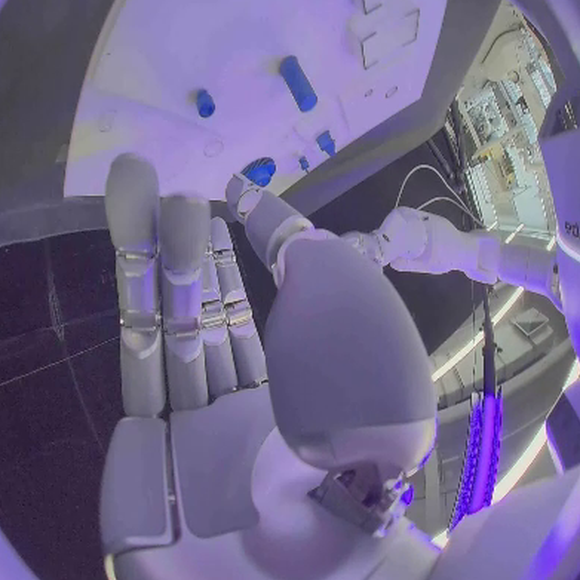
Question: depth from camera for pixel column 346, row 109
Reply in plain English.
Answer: Relative to the camera, pixel column 346, row 109 sits at a depth of 9.0 in.

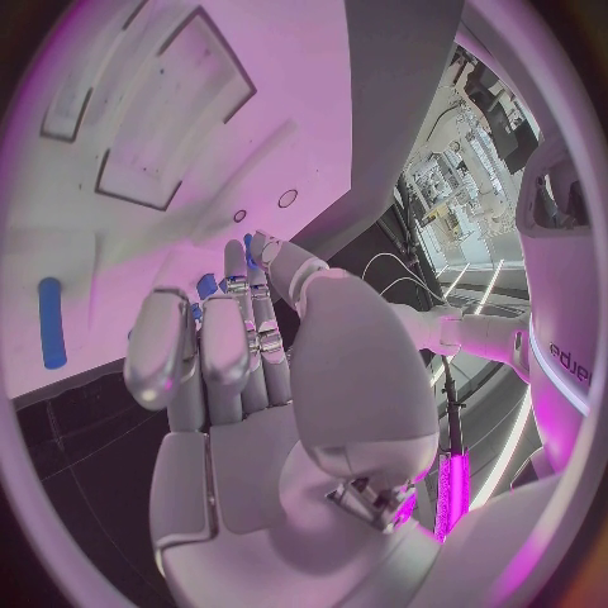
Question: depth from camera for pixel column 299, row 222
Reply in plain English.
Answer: Relative to the camera, pixel column 299, row 222 sits at a depth of 9.1 in.

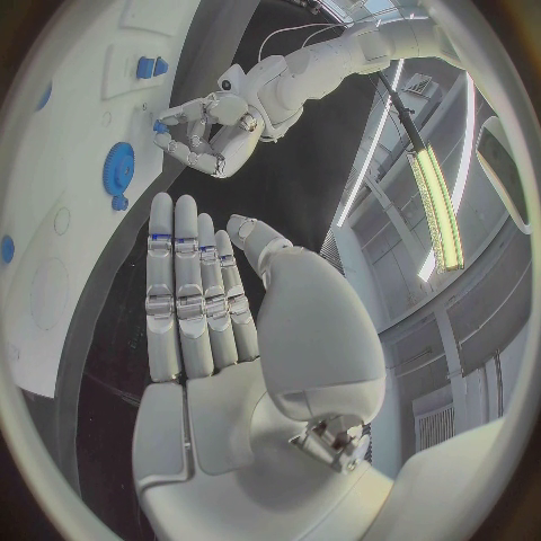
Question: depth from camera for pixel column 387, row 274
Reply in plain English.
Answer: Relative to the camera, pixel column 387, row 274 sits at a depth of 84.0 in.

